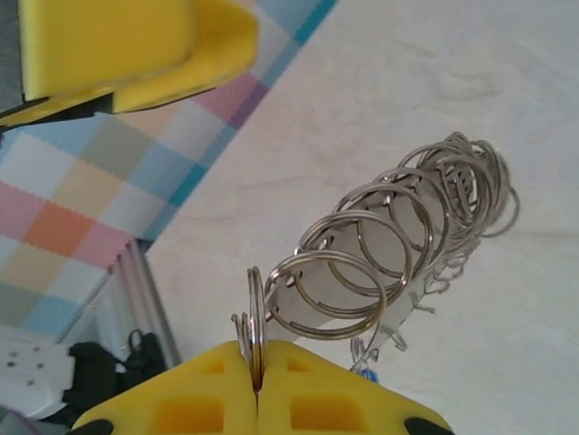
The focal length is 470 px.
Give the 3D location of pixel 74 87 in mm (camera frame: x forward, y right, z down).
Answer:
(101, -49, -30)

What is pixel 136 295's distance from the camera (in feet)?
2.38

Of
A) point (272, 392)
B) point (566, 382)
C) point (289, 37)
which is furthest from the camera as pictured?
point (289, 37)

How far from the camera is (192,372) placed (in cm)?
7.8

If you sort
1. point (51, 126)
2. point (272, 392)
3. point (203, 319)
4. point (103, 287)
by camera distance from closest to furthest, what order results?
point (272, 392) < point (203, 319) < point (51, 126) < point (103, 287)

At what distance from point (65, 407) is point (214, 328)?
0.18 metres

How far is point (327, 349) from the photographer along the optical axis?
0.46 m

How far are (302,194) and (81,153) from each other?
0.36m

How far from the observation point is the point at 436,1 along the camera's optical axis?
539 millimetres

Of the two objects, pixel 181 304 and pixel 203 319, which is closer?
pixel 203 319

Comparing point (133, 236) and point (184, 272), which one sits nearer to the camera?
point (184, 272)

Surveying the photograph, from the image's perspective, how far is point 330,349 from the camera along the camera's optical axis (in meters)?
0.46

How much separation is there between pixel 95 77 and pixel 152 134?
0.65 m

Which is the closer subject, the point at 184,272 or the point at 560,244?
the point at 560,244

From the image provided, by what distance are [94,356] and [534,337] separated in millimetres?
436

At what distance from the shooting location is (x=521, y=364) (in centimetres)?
35.0

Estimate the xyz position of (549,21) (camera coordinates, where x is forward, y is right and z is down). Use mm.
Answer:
(436, 238, -180)

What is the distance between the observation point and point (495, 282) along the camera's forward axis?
38.2cm

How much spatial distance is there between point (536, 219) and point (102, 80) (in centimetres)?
36.5

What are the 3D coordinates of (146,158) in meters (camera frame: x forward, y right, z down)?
(0.736, -0.233, -0.096)

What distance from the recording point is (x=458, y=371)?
1.231ft

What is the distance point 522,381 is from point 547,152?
7.11 inches

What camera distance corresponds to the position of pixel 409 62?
53.1cm
